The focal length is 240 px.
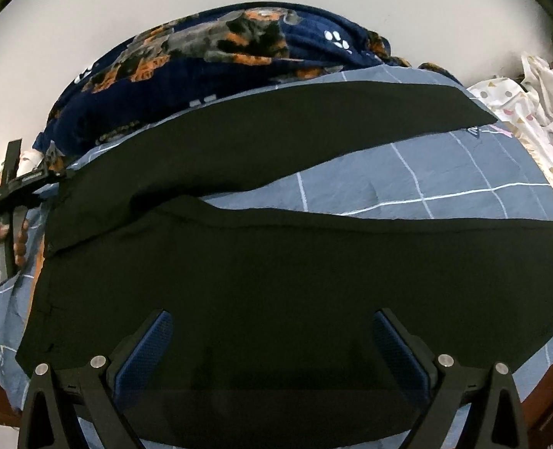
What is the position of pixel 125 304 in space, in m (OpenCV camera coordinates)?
(-0.131, 0.068, 0.168)

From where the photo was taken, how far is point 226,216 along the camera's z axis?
207mm

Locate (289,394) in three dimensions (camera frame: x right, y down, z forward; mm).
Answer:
(9, 110, 126)

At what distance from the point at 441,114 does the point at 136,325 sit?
49.1 cm

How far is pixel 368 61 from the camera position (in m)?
0.391

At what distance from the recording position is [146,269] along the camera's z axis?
18.5 centimetres

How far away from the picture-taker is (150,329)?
8.3 cm

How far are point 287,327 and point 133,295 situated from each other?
0.437ft

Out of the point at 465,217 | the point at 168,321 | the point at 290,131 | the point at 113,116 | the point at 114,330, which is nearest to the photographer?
the point at 168,321

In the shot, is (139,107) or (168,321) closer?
(168,321)

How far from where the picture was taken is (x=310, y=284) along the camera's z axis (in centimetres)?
17.1

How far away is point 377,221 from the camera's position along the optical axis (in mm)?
198

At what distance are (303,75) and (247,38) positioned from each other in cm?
12.2

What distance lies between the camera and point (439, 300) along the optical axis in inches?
5.90

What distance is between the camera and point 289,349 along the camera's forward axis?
0.477 ft

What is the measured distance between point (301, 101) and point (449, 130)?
23.2 cm

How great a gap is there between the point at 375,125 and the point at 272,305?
10.29 inches

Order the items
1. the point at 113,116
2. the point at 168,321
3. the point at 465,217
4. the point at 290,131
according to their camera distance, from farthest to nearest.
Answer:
1. the point at 113,116
2. the point at 290,131
3. the point at 465,217
4. the point at 168,321

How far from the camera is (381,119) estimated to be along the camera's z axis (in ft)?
0.939

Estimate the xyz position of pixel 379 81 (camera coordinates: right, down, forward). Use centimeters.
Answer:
(19.0, -26.7, 35.3)

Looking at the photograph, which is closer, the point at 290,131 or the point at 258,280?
the point at 258,280

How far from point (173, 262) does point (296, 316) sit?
0.362 ft

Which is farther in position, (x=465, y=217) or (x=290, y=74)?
(x=290, y=74)
